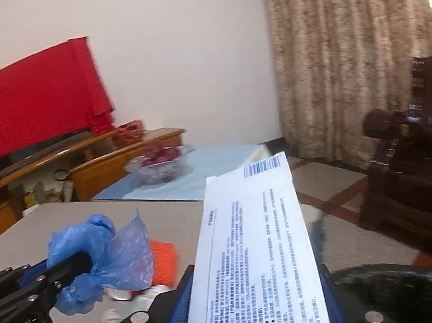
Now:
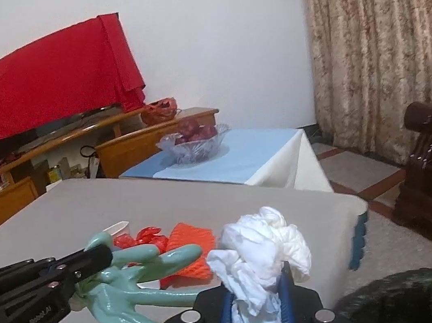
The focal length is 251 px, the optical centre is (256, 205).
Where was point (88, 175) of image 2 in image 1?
[62, 199]
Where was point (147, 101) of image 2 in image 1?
[116, 124]
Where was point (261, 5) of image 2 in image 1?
[225, 23]
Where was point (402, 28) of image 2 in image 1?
[362, 38]
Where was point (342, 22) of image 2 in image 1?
[304, 36]
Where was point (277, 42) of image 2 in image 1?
[241, 59]
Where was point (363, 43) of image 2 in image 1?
[324, 55]
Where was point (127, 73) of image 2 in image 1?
[97, 97]
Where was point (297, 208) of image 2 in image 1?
hidden
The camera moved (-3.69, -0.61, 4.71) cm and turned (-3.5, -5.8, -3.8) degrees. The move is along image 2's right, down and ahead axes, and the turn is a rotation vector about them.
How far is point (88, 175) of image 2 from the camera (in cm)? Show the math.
Same point in image 1: (62, 199)
Lens distortion: too large to triangulate
Depth by eye ≈ 152.8 cm
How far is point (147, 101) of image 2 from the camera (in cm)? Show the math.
Same point in image 1: (116, 124)
Lens distortion: too large to triangulate
Depth by eye ≈ 164.1 cm
